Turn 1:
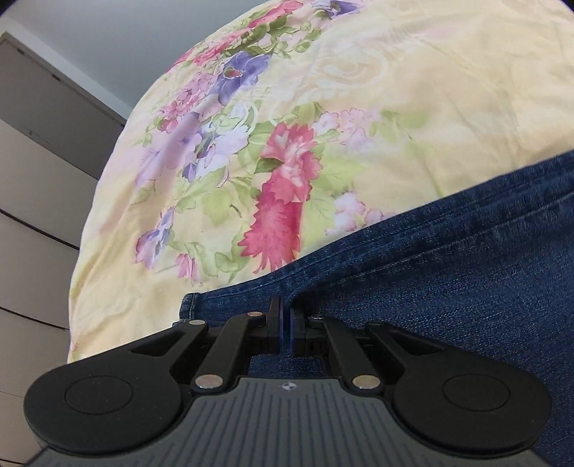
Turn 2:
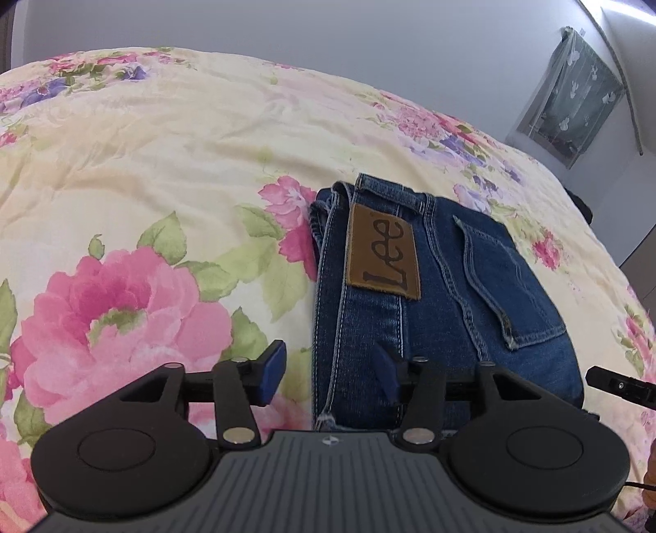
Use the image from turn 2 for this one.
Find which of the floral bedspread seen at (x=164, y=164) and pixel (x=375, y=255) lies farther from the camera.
the floral bedspread seen at (x=164, y=164)
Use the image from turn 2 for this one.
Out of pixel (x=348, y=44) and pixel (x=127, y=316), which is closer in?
pixel (x=127, y=316)
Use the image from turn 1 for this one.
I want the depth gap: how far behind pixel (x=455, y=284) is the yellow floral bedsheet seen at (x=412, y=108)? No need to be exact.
roughly 49 mm
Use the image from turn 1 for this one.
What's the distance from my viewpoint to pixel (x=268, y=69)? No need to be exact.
roughly 273 mm
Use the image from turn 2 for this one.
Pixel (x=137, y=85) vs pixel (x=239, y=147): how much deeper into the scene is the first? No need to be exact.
roughly 46 mm
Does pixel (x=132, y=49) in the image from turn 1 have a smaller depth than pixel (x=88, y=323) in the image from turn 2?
no
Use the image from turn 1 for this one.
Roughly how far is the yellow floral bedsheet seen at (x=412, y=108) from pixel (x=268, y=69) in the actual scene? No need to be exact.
roughly 199 mm
